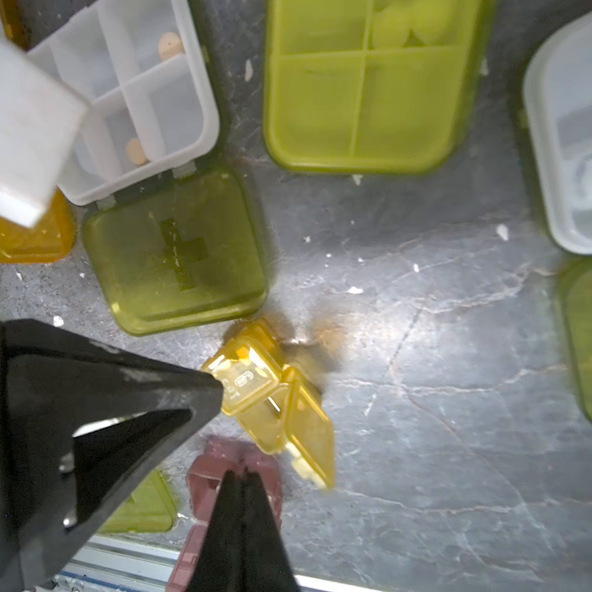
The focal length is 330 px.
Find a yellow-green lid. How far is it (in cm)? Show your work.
Location: (368, 97)
Opposite edges: (266, 86), (476, 86)
Apparent span = 476 - 266 = 210 px
Physical span ≈ 7.0 cm
Depth = focal length * physical span / apparent span = 330 * 7.0 / 210 = 11.0 cm
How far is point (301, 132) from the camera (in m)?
0.127
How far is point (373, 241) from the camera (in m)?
0.151
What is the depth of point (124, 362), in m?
0.123
